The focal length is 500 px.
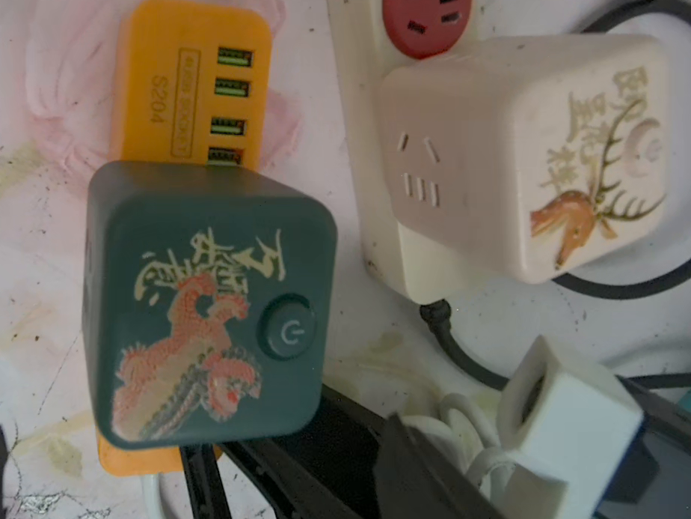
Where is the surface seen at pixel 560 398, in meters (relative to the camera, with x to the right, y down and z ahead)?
(0.053, 0.032, 0.164)

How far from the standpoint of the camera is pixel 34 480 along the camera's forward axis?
0.642ft

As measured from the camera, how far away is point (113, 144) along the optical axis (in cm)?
16.0

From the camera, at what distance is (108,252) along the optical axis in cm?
9.8

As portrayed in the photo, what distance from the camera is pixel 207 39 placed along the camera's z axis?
5.90 inches

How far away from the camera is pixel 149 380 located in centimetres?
10.9

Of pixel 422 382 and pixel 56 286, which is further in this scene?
pixel 422 382

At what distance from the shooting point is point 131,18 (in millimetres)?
138

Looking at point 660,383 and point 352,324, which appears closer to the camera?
point 352,324

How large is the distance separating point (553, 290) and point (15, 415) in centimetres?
27.0

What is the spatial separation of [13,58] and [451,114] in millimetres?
145

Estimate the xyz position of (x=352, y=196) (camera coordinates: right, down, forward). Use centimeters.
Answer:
(0.1, -2.7, 23.4)

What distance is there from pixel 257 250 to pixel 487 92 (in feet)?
0.248

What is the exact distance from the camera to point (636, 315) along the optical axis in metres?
0.351

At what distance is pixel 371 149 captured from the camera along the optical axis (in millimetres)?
211

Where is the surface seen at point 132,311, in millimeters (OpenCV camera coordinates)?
(-45, 11, 103)

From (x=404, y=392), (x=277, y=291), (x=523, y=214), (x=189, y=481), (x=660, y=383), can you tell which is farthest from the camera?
(x=660, y=383)

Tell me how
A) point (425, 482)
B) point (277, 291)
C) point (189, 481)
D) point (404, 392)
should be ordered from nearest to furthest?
1. point (425, 482)
2. point (277, 291)
3. point (189, 481)
4. point (404, 392)

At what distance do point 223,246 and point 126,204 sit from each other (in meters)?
0.023

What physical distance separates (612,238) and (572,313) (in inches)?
6.32

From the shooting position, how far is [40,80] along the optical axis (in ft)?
0.499

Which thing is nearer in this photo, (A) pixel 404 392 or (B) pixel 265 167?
(B) pixel 265 167

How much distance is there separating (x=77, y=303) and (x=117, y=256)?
10.4cm
